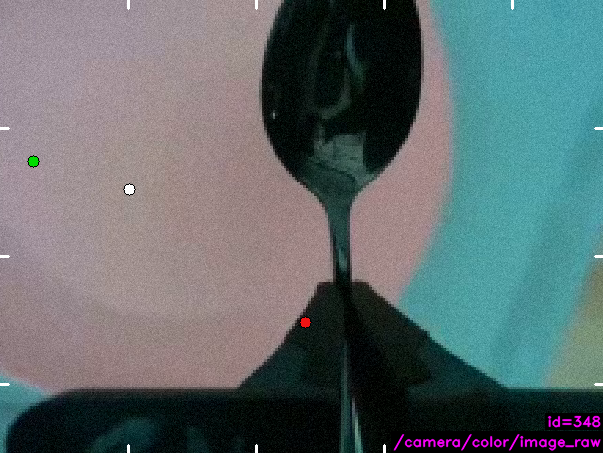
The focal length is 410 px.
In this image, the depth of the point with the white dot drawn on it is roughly 186 mm.
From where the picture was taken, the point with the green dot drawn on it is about 176 mm away.
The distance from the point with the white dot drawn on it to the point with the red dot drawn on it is 137 mm.
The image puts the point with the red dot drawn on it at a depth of 79 mm.
